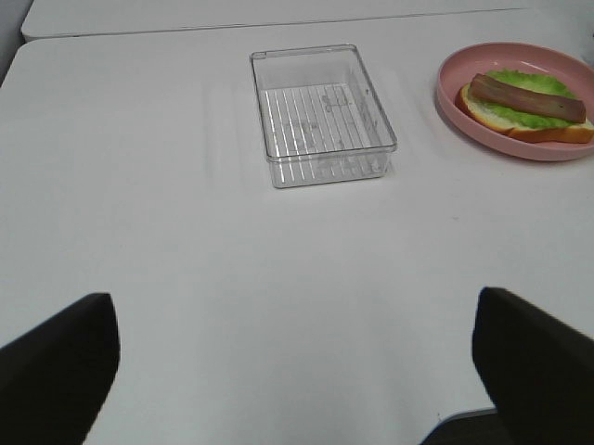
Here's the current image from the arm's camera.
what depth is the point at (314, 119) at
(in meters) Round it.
around 0.56m
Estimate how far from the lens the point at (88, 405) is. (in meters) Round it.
around 0.10m
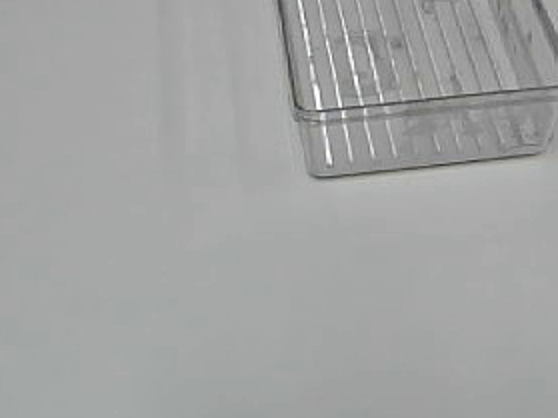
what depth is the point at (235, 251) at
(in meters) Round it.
around 0.45m
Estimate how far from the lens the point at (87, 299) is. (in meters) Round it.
around 0.44m
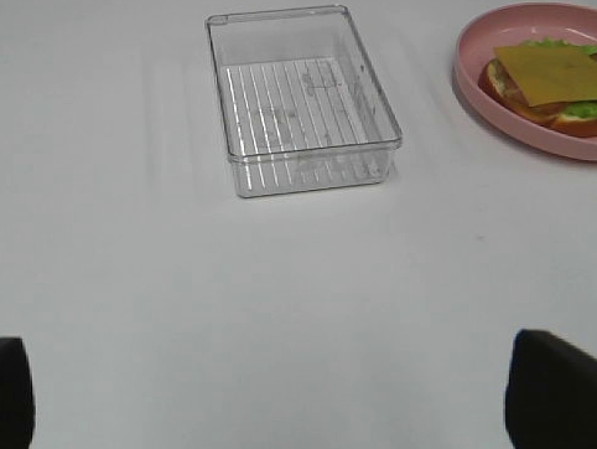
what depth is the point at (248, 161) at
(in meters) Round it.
around 0.44m
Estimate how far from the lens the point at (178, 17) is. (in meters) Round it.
around 0.64m
